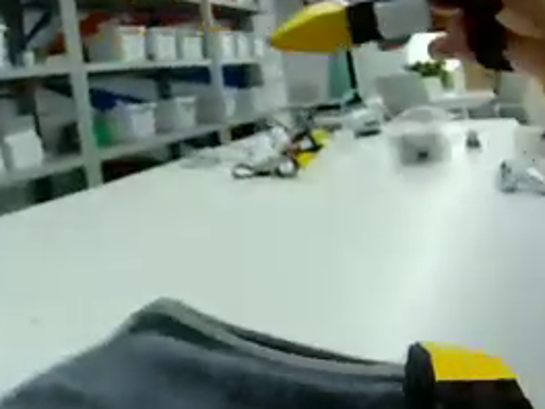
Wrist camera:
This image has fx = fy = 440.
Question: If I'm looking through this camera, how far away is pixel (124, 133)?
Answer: 3034 millimeters.

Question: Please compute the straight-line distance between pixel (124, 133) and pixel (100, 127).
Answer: 225 millimeters.

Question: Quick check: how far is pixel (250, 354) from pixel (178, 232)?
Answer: 424 millimeters.

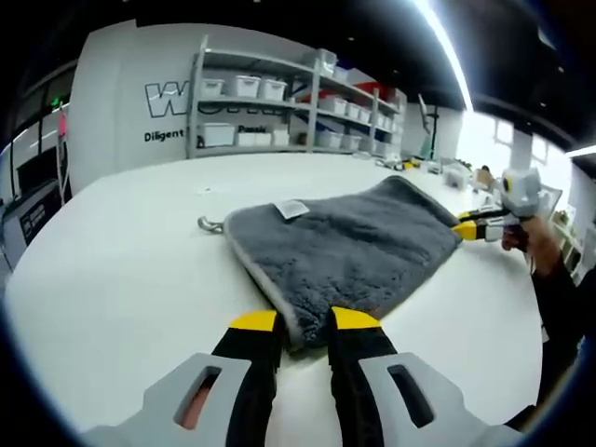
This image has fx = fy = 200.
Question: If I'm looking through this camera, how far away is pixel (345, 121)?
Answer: 3485 millimeters.

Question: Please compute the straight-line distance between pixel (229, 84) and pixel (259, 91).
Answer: 364 millimeters.

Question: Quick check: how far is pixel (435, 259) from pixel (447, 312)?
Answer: 64 millimeters.

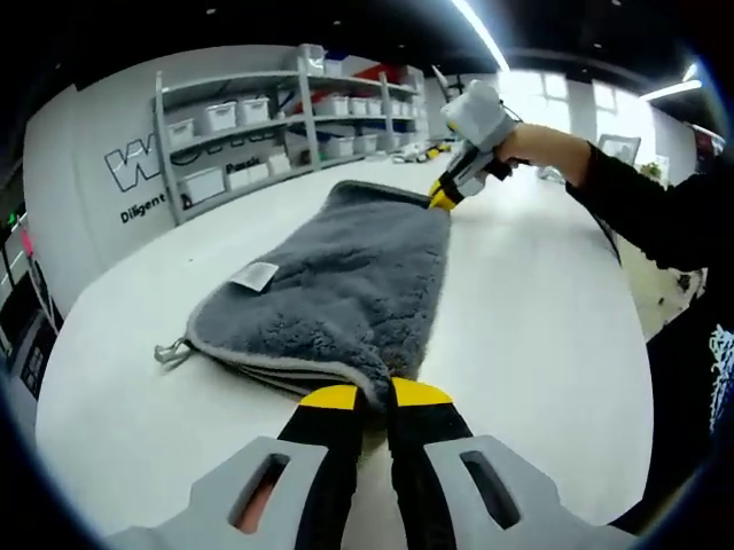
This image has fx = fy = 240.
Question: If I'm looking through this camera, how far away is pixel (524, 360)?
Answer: 122 millimeters.

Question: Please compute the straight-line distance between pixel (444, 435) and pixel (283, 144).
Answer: 3245 millimeters.

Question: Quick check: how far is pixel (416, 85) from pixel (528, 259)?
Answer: 5053 millimeters.

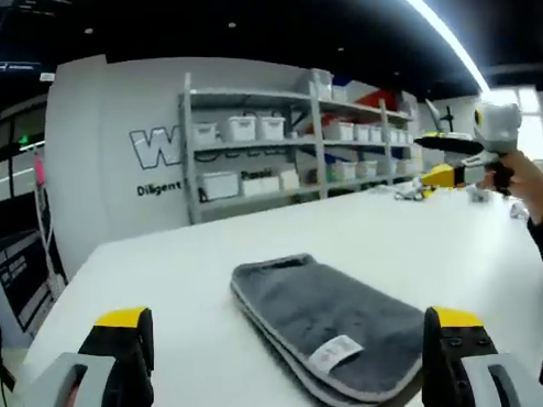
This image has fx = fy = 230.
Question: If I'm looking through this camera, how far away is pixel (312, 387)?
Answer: 157 millimeters.

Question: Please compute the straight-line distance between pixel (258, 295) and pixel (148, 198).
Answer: 2509 millimeters.

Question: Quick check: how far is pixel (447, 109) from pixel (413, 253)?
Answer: 2082 millimeters.

